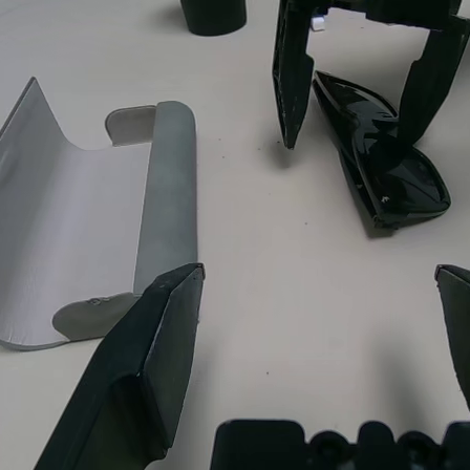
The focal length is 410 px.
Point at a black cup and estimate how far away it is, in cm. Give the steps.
Pixel: (211, 18)
Edge pixels: (186, 18), (246, 18)
Size in pixels = 246 - 186 = 60 px
True size ≈ 5.7 cm
Distance = focal length × true size / size in pixels = 410 × 5.7 / 60 = 39.0 cm
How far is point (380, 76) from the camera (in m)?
0.313
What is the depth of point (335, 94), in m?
0.261
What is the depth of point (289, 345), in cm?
16.6
